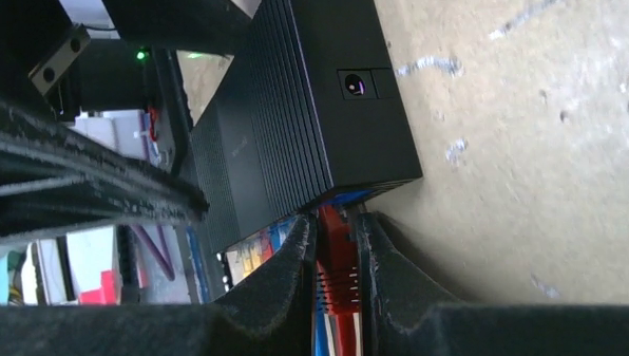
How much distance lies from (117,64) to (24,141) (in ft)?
0.959

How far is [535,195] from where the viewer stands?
9.4 centimetres

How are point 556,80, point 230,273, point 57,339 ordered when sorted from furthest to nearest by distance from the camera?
point 230,273 > point 556,80 > point 57,339

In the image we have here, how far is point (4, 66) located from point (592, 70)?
184 millimetres

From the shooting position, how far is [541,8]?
0.285 feet

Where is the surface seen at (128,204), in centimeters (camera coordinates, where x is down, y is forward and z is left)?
(0.8, 14.9, 5.9)

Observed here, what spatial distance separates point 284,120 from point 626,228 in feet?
0.300

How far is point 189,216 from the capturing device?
0.150 m

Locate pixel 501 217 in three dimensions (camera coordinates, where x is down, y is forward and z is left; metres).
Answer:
(0.009, 0.103, -0.043)

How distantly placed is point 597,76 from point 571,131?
1.1cm

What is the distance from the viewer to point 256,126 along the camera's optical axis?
15.8cm

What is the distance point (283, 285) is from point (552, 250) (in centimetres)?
5.6

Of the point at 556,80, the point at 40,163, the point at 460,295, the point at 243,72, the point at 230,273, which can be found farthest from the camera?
the point at 230,273

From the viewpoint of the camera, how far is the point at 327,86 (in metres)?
0.122

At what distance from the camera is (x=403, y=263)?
9.8cm

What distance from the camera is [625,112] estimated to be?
7.6cm

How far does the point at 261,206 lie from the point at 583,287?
0.350 feet

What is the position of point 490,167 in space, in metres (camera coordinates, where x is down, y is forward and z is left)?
(-0.002, 0.104, -0.041)

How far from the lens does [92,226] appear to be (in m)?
0.161

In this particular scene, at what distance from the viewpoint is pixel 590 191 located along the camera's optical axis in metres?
0.083

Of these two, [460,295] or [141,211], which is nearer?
[460,295]

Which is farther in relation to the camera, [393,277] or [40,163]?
[40,163]
